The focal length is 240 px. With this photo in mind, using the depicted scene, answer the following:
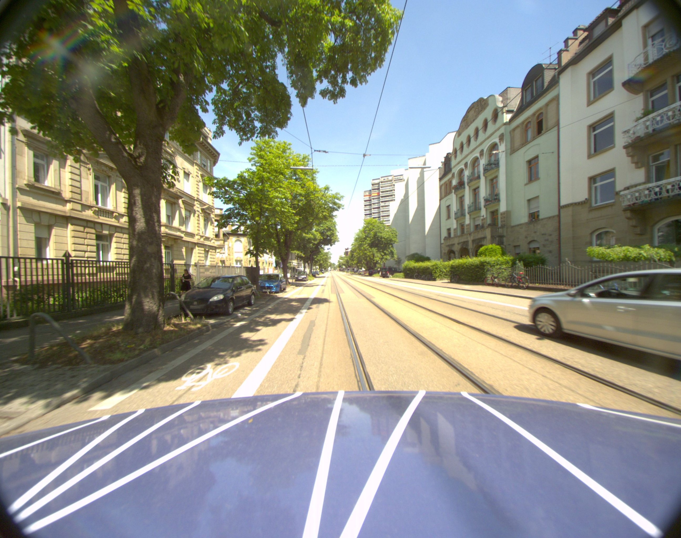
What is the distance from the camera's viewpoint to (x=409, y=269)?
115 feet

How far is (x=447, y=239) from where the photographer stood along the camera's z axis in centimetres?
3155

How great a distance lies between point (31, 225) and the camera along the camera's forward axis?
1161cm

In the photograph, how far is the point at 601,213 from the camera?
50.7 feet

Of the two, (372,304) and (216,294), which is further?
(372,304)

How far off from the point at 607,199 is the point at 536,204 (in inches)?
162

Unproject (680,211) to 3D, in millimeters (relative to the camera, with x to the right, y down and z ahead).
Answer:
(16565, -2923, 11688)

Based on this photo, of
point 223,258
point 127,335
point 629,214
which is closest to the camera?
point 127,335

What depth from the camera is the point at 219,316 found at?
825 centimetres

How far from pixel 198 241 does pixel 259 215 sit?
15932 mm

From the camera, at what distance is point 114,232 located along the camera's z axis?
15.8 metres

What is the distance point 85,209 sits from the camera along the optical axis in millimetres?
14125

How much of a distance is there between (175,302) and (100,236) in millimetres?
14415

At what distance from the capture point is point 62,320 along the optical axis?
7.53 m

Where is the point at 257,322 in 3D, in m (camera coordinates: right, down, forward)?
(-2.91, 1.74, 8.22)

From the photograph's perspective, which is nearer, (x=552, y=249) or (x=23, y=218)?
(x=23, y=218)

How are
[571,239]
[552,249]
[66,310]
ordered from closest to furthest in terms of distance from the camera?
[66,310]
[571,239]
[552,249]

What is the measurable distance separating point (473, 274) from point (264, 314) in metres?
16.8

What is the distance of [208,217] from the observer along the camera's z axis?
28.0m

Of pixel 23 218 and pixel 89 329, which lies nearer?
pixel 89 329

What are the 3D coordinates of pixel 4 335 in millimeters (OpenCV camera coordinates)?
(-8738, 1638, 6195)

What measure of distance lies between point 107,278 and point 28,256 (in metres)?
3.97

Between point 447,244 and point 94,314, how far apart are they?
33062 millimetres
